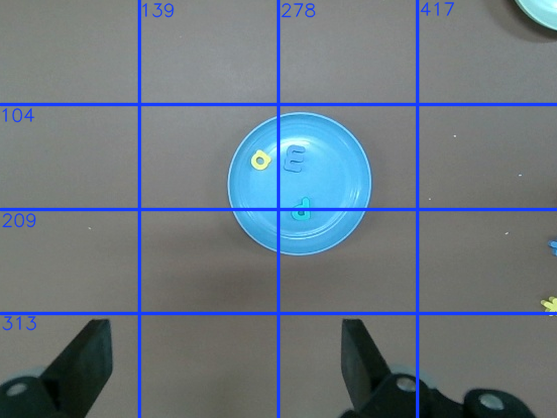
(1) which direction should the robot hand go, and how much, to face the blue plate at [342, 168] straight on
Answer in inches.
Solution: right 5.4 inches and up 1.8 inches
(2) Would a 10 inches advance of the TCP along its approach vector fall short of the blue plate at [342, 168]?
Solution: yes
